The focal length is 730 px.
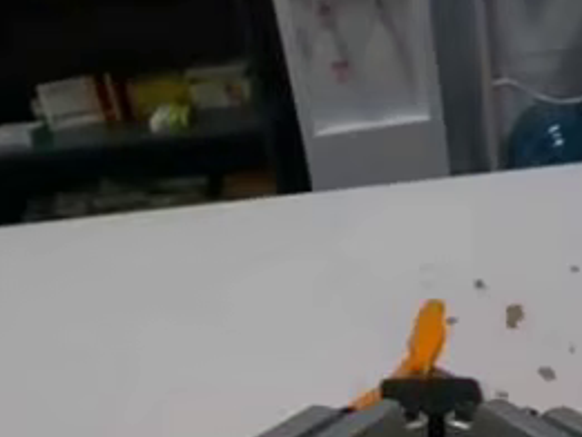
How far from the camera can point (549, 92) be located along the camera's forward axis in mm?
1774

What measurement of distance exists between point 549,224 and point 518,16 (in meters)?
1.47

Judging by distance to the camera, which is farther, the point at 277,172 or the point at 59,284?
the point at 277,172

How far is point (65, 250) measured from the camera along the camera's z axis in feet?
1.61

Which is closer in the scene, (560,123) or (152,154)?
(560,123)

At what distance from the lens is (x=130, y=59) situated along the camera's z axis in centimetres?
190.3

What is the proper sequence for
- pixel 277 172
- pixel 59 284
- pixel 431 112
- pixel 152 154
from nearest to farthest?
pixel 59 284 < pixel 431 112 < pixel 277 172 < pixel 152 154

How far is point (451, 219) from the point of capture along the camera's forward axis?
418 mm

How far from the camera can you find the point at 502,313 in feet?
1.09

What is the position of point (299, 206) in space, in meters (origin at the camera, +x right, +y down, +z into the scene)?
(0.007, -0.008, 0.475)

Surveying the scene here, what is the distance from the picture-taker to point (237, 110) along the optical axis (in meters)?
1.75

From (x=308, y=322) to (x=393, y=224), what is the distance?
9.7 centimetres

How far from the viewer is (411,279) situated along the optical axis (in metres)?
0.37

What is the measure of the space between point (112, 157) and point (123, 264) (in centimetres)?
149.3

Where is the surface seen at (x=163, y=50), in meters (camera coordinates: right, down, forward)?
(-0.310, -0.421, 1.879)

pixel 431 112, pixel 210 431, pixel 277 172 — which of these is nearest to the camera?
pixel 210 431

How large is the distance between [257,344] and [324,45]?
1.17 meters

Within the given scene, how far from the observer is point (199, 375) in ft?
1.13

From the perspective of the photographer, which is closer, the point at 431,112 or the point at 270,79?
the point at 431,112

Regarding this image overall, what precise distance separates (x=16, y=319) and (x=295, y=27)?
1.11 m

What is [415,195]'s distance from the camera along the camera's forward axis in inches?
17.82

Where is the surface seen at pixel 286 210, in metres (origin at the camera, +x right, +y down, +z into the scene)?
(-0.001, -0.005, 0.472)

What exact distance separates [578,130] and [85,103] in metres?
1.17
